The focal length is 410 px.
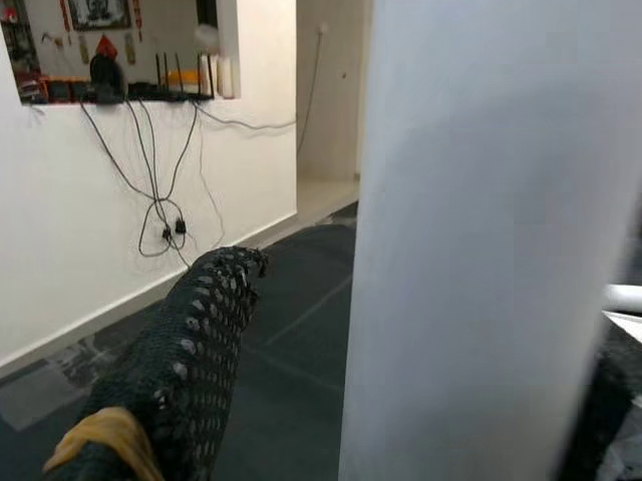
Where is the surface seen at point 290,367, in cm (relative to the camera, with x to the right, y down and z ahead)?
(-3.0, 11.2, 34.6)

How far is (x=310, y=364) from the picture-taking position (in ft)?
1.16

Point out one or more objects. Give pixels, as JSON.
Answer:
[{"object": "white leg", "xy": [483, 241]}]

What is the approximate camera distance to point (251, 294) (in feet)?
0.28

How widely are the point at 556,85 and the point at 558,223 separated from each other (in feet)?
0.08

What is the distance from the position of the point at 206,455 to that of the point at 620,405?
57mm

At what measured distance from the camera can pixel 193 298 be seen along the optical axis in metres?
0.07

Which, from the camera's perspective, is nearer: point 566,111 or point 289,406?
point 566,111

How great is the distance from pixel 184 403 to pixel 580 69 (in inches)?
2.91

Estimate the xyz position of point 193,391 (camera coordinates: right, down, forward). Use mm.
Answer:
(-19, 23, 60)

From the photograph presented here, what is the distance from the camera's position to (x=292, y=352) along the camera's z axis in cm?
36.5

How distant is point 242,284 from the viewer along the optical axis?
8.2cm

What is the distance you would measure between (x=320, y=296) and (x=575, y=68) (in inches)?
16.36

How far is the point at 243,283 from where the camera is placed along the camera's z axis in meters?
0.08

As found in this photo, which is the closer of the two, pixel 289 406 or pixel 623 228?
pixel 623 228

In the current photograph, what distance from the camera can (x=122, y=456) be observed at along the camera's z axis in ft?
0.18

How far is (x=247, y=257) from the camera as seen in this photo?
0.09m
